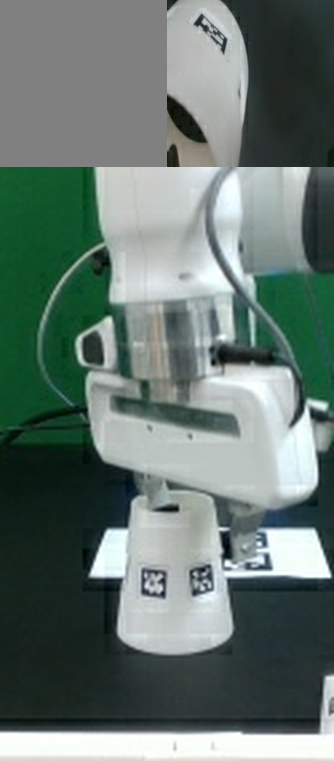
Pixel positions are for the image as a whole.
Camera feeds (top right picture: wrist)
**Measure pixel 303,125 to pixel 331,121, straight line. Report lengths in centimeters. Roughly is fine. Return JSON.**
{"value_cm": 3}

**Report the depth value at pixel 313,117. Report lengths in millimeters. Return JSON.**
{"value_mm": 183}

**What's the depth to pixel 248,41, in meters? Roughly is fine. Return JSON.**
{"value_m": 0.16}

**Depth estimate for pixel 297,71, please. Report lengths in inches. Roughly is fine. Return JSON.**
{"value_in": 7}

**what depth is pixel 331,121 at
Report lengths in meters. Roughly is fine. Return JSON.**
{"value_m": 0.19}

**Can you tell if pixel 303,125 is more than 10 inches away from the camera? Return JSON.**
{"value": false}

